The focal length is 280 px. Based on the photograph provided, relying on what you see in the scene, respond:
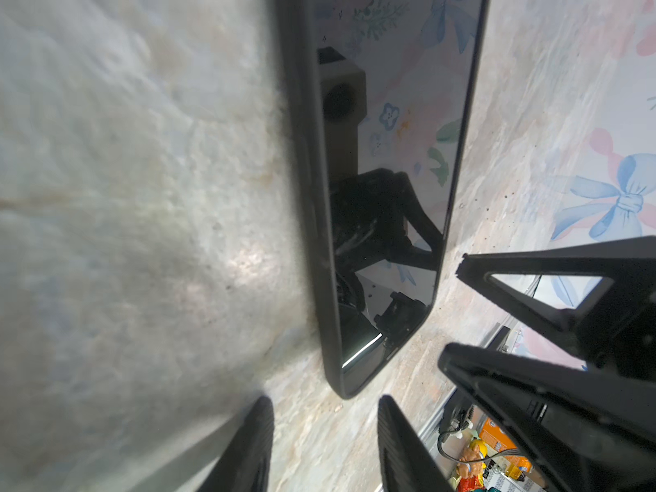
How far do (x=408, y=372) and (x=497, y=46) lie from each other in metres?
0.181

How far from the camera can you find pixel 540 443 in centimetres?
10.3

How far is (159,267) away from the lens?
0.057 meters

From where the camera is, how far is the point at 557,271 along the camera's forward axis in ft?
0.425

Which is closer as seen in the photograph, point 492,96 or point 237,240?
point 237,240

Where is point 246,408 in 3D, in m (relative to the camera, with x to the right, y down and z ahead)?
(-0.027, 0.050, 0.089)

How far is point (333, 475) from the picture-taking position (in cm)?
15.8

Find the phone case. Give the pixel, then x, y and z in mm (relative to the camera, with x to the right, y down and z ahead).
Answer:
(305, 170), at (-6, -19, 73)

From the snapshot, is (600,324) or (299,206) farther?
(600,324)

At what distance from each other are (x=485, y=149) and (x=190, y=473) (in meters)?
0.188

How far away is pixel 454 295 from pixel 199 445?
0.601 feet

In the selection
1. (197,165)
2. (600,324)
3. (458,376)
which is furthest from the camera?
(600,324)

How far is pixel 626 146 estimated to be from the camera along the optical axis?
1.460ft

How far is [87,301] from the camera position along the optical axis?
0.050 meters

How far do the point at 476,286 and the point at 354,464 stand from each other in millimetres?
131

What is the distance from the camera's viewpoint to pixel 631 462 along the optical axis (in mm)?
88

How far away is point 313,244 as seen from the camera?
84 millimetres

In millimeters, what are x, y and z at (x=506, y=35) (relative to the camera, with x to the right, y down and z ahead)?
(82, -90, 129)
